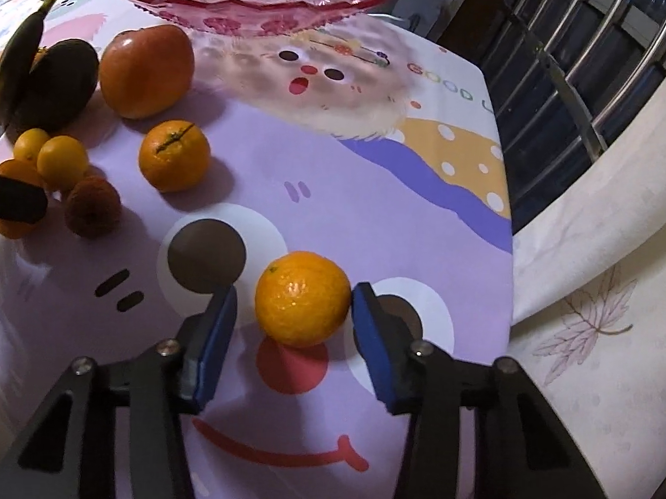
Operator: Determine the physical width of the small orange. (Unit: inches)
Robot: About 1.4 inches
